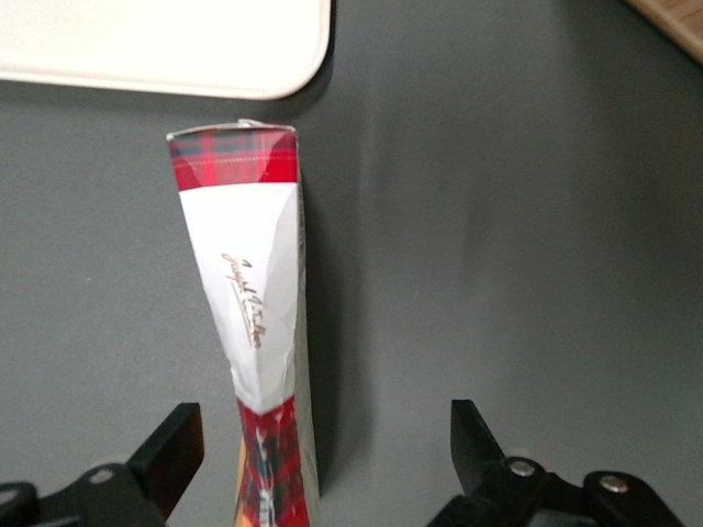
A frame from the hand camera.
* **the box @ (x=249, y=286) in-plane gripper correction (inches):** left by 0.8 and up by 2.0
* **estimated depth of the box @ (x=249, y=286) (inches):** 5.3
